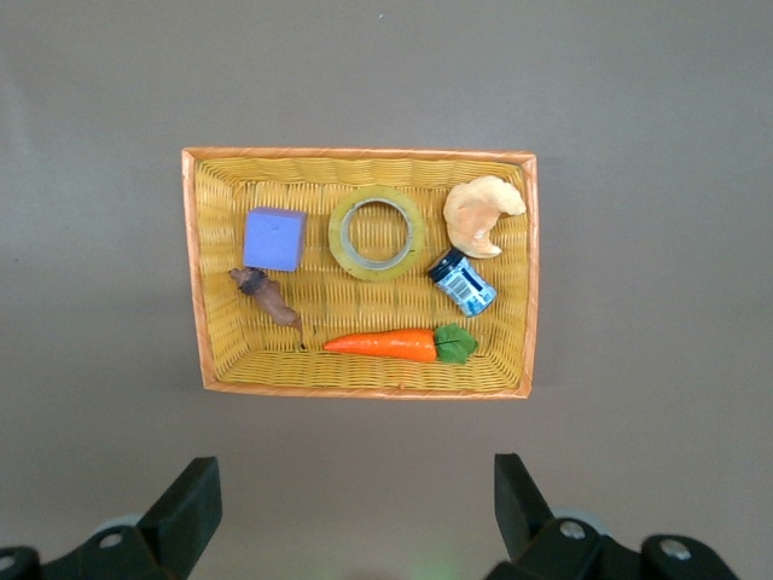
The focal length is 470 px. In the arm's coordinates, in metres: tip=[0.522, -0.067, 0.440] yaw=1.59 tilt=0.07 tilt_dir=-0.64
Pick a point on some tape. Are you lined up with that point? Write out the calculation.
Tape: at (375, 271)
Going straight down, the gripper lands at: (391, 280)
Gap right in the picture: about -0.018 m
Gap up in the picture: about 0.017 m
Picture right, in the arm's axes = (cos(yaw), sin(yaw)) = (cos(1.59), sin(1.59)) = (-0.019, 1.000)
Picture up, in the arm's axes = (-sin(yaw), cos(yaw)) = (-1.000, -0.019)
Move = gap right * picture right + gap up * picture up = -0.018 * (-0.019, 1.000) + 0.017 * (-1.000, -0.019) = (-0.017, -0.018) m
Goal = tip + move = (0.522, -0.067) + (-0.017, -0.018) = (0.505, -0.085) m
Length of the move = sqrt((-0.017)^2 + (-0.018)^2) = 0.025 m
Lined up (within 0.02 m)? 0.025 >= 0.02, so no
